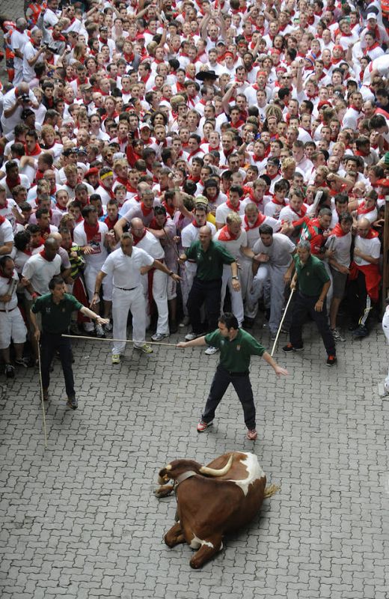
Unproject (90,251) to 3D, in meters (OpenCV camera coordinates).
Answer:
(-1.36, -0.63, 12.52)

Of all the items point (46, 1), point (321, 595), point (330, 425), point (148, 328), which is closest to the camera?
point (321, 595)

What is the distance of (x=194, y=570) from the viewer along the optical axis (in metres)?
8.93

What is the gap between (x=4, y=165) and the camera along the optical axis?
45.0ft

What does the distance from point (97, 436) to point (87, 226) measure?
9.91 feet

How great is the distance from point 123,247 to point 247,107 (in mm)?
5977

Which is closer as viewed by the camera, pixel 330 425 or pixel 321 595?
pixel 321 595

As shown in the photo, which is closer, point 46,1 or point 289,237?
point 289,237

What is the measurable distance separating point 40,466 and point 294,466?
9.02ft

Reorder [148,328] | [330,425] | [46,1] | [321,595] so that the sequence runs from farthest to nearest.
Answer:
1. [46,1]
2. [148,328]
3. [330,425]
4. [321,595]

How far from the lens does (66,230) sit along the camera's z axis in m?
12.2

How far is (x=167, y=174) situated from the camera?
13117 mm

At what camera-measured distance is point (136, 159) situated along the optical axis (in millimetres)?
14641

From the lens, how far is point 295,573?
29.0 feet

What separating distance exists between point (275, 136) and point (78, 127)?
10.5ft

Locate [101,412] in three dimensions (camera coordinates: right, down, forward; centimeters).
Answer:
(-110, 133, 1127)

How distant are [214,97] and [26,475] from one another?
8.82 m

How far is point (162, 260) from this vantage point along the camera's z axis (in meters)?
12.8

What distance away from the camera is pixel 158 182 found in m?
13.8

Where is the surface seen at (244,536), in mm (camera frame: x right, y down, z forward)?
(493, 2309, 9328)

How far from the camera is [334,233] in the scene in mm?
12344

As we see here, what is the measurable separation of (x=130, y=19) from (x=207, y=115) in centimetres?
538

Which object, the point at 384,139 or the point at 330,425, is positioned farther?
the point at 384,139
